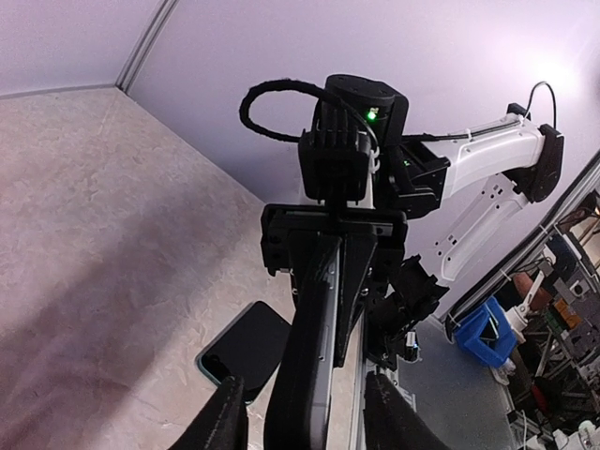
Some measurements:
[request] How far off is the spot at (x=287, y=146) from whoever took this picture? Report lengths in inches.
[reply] 27.5 in
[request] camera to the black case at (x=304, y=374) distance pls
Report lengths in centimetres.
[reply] 8.8 cm
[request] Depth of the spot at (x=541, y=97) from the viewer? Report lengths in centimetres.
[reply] 55.2 cm
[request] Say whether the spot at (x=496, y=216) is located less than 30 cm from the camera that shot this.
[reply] nope
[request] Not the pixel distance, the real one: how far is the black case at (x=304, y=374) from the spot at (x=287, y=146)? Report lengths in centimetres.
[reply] 64.8 cm
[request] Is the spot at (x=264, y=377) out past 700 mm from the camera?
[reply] nope
